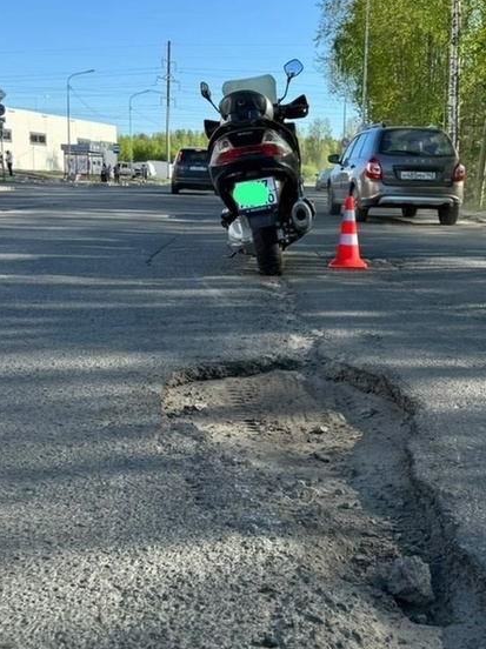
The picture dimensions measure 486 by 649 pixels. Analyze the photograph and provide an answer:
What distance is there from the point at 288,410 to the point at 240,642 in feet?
6.42

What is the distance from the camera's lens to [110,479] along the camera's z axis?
288 cm

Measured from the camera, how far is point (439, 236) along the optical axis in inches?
472

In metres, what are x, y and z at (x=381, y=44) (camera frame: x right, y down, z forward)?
(6.55, -13.26, 40.03)

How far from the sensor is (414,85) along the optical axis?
3880cm

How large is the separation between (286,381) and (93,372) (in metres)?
0.94

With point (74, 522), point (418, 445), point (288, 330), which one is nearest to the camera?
point (74, 522)

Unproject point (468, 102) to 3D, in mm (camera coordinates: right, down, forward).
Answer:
(9021, -8868, 33716)

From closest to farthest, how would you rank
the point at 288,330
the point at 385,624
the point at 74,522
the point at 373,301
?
the point at 385,624
the point at 74,522
the point at 288,330
the point at 373,301

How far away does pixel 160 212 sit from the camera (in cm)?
1783

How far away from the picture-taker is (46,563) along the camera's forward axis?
2.28 m

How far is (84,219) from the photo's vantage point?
14.9 metres

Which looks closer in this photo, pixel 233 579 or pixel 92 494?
pixel 233 579

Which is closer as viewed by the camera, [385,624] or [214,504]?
[385,624]

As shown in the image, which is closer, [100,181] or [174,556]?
[174,556]

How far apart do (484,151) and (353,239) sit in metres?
19.5

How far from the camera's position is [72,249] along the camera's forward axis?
954cm

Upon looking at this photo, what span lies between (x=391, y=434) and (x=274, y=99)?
19.3 ft

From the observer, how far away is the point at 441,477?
2.85 m

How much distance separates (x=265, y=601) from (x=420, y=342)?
10.3 feet

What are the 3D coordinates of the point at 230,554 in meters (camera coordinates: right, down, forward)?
(-0.03, 0.60, 2.31)

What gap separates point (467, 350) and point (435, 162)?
32.3 feet

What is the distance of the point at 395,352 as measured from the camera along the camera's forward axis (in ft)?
15.6
